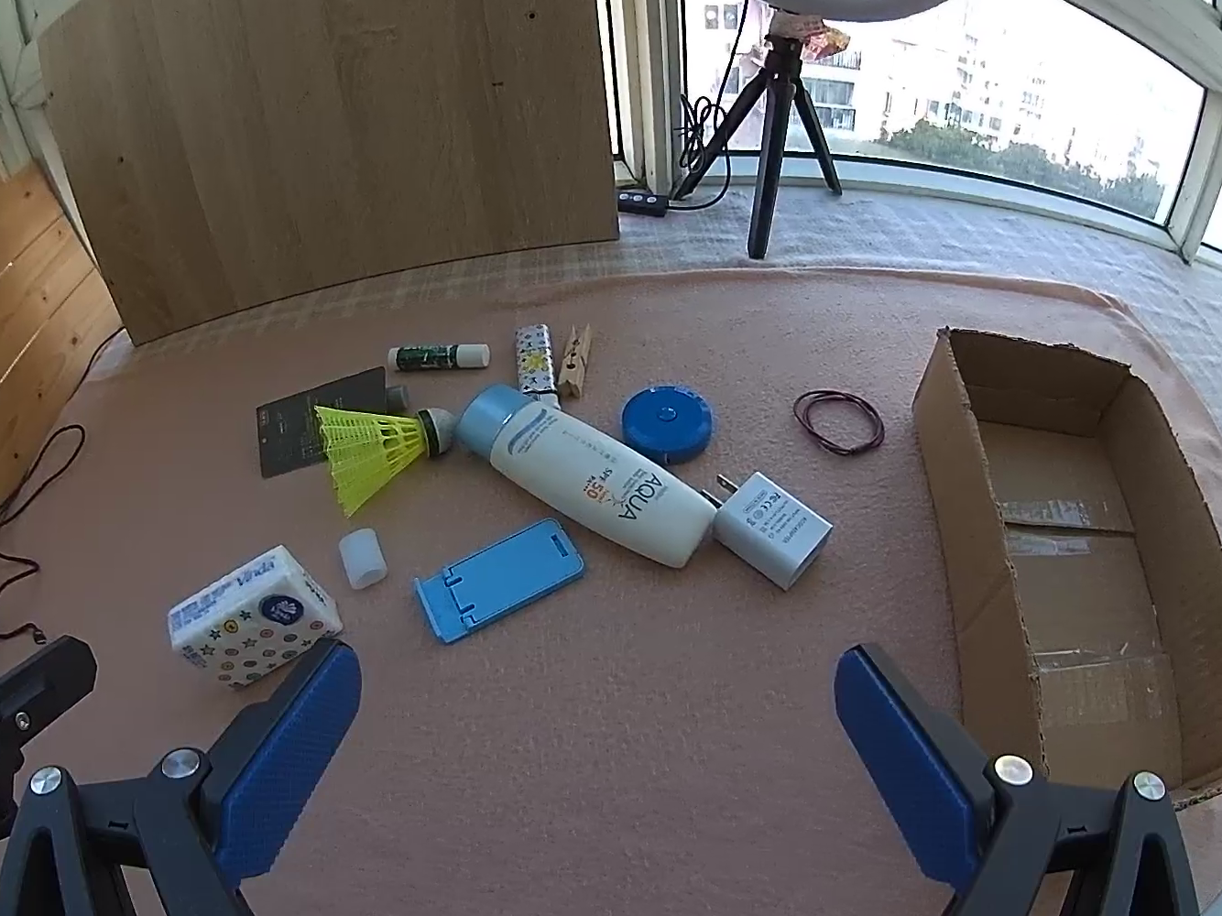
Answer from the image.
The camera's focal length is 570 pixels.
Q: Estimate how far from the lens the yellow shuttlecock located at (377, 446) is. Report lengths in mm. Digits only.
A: 284
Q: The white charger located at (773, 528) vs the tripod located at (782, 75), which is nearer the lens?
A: white charger
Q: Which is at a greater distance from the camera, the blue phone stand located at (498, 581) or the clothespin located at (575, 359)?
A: clothespin
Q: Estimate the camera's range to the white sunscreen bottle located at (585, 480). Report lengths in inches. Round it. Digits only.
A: 11
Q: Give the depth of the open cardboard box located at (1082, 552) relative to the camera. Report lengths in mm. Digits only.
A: 232
